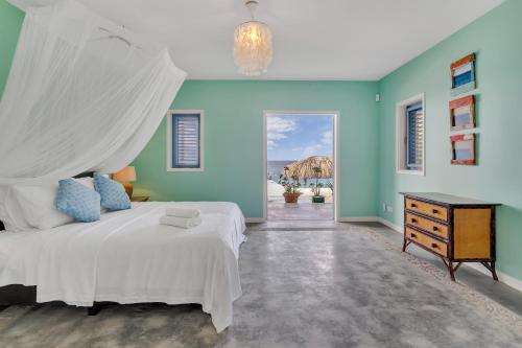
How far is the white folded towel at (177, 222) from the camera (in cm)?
252.7
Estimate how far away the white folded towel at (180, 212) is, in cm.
256.2
